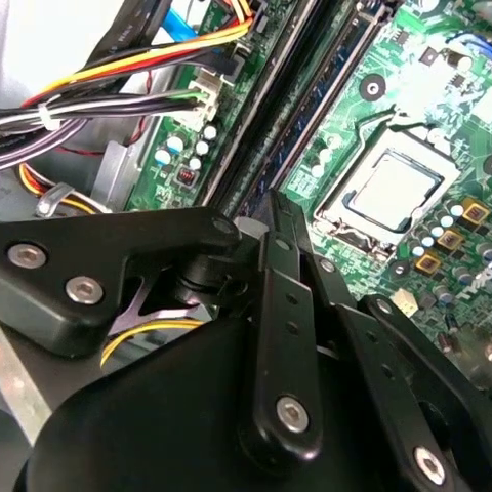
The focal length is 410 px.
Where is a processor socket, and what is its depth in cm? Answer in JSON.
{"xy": [396, 178], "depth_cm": 20.1}
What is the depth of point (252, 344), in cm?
7.9
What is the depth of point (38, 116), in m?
0.141
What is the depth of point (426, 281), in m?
0.241
